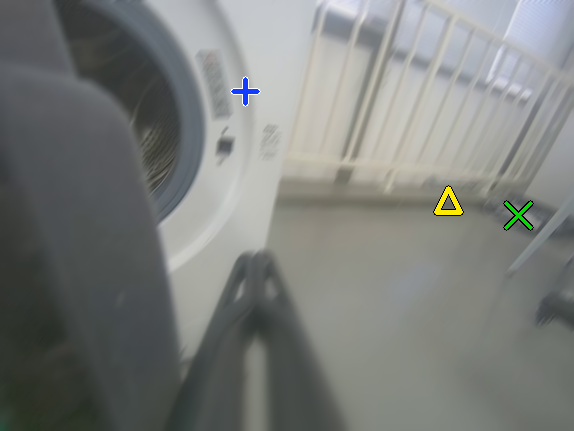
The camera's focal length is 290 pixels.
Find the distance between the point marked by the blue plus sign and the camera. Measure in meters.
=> 0.38 m
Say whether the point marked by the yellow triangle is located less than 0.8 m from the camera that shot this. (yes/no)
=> no
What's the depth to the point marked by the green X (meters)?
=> 1.97 m
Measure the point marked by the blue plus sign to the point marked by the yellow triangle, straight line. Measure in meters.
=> 1.81 m
